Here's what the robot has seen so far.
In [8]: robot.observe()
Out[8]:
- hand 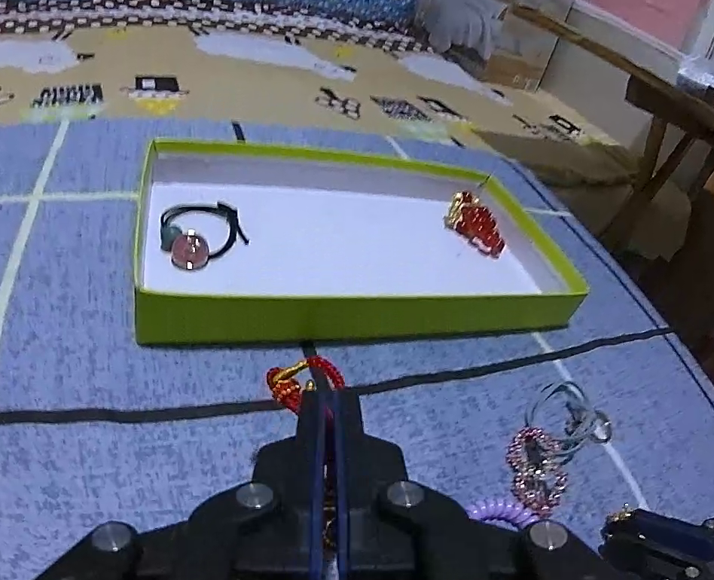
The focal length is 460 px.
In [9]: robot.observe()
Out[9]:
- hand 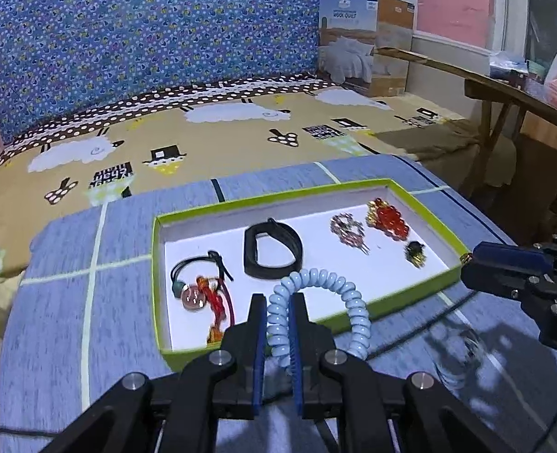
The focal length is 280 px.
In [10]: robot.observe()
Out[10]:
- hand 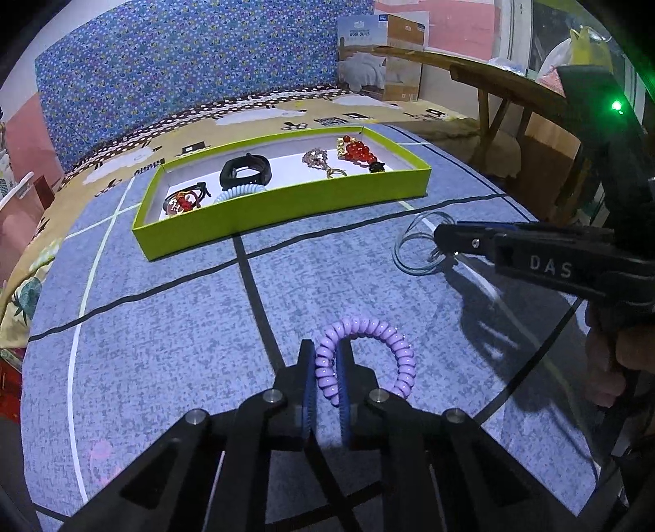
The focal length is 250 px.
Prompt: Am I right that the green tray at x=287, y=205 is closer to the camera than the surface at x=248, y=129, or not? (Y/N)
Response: Y

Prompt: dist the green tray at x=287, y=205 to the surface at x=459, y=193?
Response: 194mm

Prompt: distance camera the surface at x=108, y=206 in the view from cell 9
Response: 328mm

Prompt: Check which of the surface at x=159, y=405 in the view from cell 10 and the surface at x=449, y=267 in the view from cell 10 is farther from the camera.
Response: the surface at x=449, y=267 in the view from cell 10

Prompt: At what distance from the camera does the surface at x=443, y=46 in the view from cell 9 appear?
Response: 990mm

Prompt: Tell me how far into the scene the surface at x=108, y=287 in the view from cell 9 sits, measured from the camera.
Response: 228mm

